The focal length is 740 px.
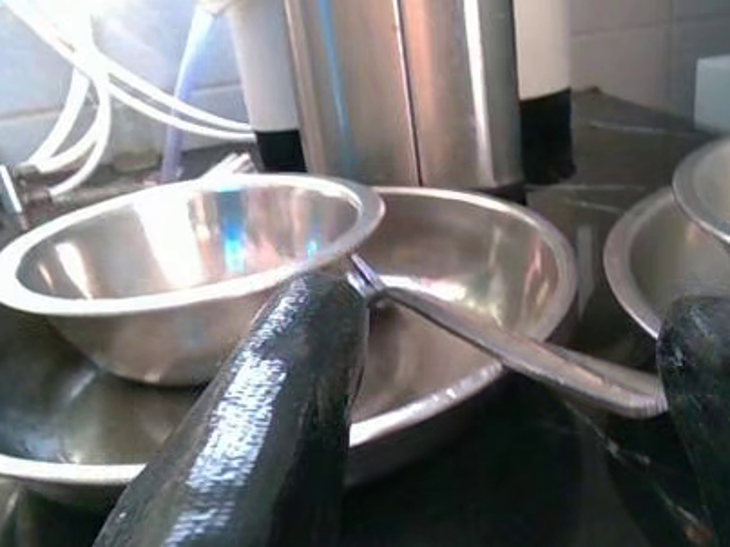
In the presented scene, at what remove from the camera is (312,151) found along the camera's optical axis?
35.3 cm

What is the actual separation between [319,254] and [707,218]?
105 mm

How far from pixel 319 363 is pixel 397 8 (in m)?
0.279

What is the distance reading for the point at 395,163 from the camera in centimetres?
34.8

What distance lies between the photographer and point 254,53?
43.4 cm

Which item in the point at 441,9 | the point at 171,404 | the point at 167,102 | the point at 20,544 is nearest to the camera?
the point at 20,544

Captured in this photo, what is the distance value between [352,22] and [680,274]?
0.193 m

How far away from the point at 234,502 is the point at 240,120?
50.7 centimetres

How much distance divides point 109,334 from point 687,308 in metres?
0.173

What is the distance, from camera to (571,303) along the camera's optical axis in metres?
0.189

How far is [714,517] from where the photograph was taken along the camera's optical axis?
0.082 metres

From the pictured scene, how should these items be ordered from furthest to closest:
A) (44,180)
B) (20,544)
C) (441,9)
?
(44,180) > (441,9) > (20,544)

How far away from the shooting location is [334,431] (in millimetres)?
74

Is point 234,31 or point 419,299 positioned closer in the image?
point 419,299

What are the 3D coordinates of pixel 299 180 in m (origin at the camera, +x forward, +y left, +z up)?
(0.271, 0.024, 0.034)

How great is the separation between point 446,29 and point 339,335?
278mm

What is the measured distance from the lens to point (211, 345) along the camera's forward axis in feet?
0.720

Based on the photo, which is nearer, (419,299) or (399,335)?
(419,299)

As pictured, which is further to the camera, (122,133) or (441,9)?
(122,133)

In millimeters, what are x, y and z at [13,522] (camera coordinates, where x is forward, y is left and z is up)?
(190, 90, -64)

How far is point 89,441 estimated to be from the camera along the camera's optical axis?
0.685ft

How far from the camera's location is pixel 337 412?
75mm

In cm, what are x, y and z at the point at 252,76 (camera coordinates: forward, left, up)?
(44.1, 6.7, 11.7)
